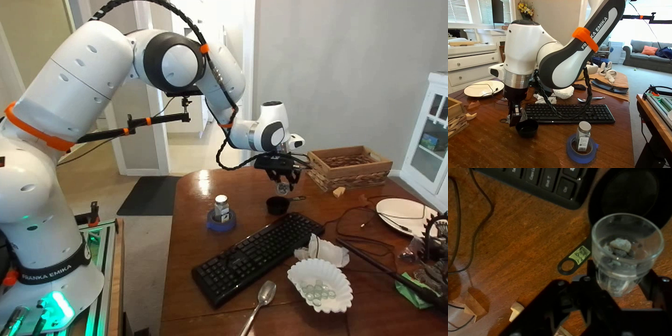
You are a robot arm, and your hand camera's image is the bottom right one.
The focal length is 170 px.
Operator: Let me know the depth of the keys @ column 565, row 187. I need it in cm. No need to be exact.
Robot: 19 centimeters
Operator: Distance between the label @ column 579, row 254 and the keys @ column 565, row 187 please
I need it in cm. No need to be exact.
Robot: 8 centimeters
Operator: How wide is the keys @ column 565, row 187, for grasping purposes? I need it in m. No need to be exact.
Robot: 0.02 meters
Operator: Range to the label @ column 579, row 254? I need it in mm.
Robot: 211 millimeters
